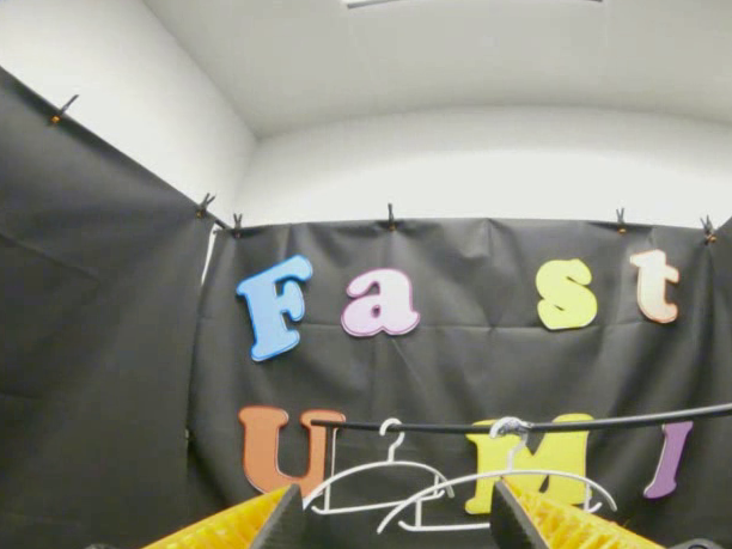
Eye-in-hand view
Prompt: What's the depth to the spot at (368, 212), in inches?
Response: 49.8 in

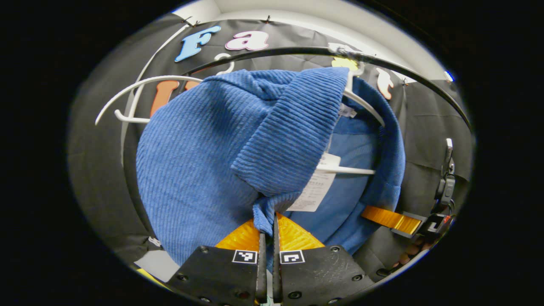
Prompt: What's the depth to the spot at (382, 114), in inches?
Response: 4.7 in

